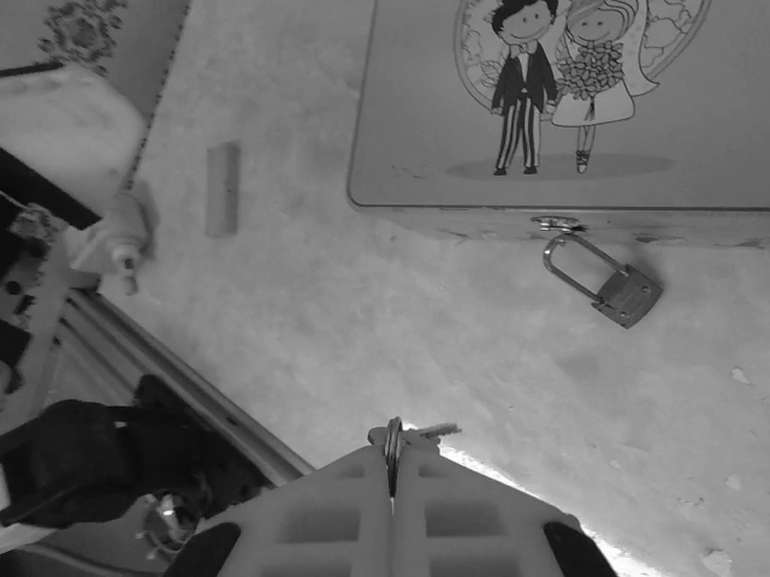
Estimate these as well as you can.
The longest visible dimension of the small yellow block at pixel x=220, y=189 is 0.095 metres.
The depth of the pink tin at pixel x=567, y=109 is 0.221 metres.
